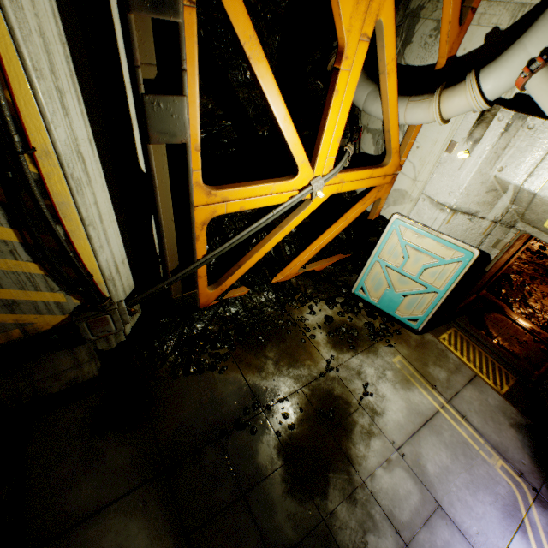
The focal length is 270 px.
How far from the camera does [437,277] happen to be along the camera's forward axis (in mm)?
5328

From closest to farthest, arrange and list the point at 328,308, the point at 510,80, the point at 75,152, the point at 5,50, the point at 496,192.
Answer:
the point at 5,50 → the point at 75,152 → the point at 510,80 → the point at 496,192 → the point at 328,308

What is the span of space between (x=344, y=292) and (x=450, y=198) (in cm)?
283

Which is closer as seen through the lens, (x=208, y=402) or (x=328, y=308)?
(x=208, y=402)

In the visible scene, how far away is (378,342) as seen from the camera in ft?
18.5

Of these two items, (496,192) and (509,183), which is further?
(496,192)

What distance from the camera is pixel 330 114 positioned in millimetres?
4055

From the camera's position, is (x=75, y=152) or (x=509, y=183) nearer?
(x=75, y=152)

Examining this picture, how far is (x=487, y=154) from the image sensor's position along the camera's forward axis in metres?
4.33

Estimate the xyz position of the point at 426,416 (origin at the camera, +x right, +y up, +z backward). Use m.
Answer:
(2.60, -2.42, -4.66)

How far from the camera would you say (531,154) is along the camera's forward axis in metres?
4.00

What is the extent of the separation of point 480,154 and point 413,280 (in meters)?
2.42

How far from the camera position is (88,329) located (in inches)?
156

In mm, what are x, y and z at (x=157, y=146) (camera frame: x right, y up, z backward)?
(-1350, 1479, -3188)

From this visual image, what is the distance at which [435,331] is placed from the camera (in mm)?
6051

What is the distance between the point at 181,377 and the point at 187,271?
1759 millimetres

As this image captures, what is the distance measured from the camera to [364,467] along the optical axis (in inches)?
156

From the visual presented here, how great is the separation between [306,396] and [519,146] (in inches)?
199

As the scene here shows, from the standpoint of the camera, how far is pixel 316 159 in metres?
4.50

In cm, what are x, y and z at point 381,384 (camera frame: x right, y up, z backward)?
(195, -200, -497)

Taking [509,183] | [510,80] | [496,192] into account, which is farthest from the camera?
[496,192]

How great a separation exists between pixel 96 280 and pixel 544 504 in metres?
7.10

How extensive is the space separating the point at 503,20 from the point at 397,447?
21.7ft
